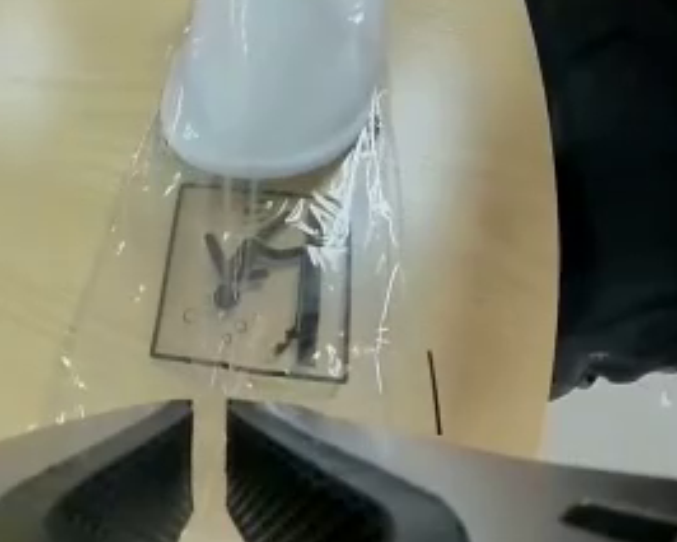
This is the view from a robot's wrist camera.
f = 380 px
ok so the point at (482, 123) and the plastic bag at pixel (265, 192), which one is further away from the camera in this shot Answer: The point at (482, 123)
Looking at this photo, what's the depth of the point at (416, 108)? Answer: 0.187 metres
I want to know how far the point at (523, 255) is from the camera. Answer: 0.169 metres
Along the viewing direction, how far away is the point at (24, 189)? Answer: 0.139 metres
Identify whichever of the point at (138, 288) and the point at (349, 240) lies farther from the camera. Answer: The point at (349, 240)
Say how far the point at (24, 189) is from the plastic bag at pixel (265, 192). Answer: 0.120 metres
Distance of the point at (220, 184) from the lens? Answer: 0.157 metres
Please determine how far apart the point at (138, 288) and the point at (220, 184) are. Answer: 0.057 metres
